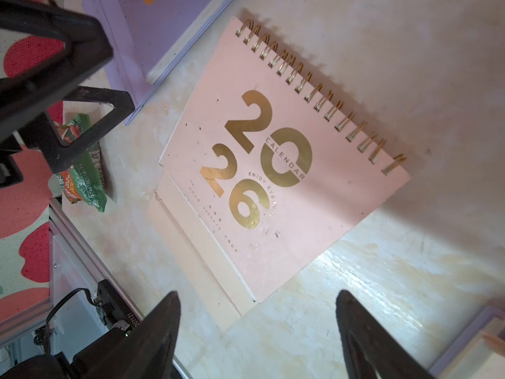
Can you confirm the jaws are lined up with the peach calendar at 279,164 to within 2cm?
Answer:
No
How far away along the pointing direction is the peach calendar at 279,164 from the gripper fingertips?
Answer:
8.6cm along the approach axis.
